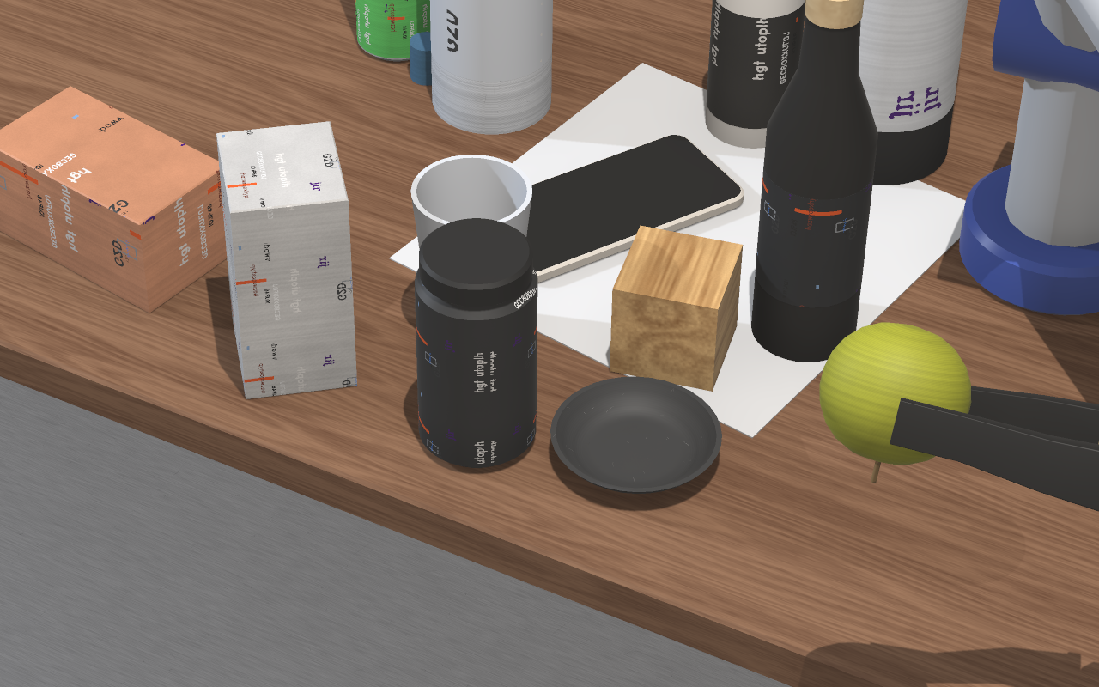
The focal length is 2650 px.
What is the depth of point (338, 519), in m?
2.582
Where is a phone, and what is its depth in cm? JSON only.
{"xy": [624, 201], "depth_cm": 159.3}
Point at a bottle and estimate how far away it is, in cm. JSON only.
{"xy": [816, 193], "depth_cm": 141.8}
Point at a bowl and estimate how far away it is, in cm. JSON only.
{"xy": [636, 434], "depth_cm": 144.2}
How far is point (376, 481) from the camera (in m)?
1.417
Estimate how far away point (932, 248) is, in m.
1.575
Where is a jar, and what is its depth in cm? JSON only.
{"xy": [476, 343], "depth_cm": 136.1}
